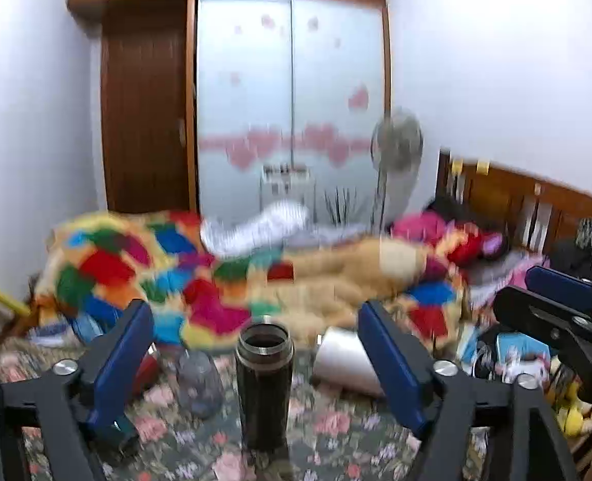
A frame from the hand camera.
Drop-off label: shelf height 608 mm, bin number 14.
For this image, determine the depth of the patchwork quilt at (203, 285). Report lengths in cm. Just the number.

86.7

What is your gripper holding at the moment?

Nothing, it's empty.

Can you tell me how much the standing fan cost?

I can't tell what the fan cost from a photo.

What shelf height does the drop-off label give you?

The label gives a shelf height of 608 mm.

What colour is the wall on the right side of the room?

The wall on the right is white.

